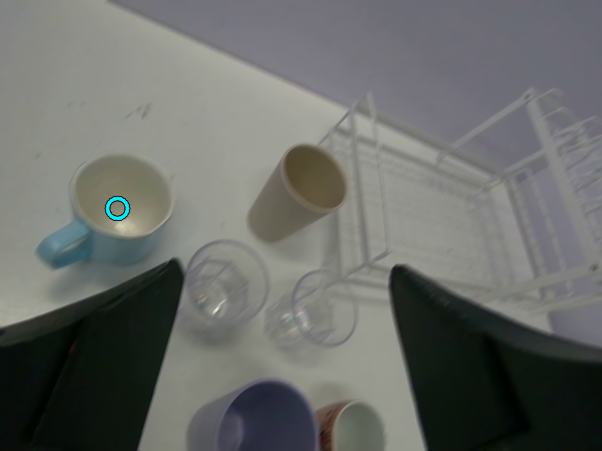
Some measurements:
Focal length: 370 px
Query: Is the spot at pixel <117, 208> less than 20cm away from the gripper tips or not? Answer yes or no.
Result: no
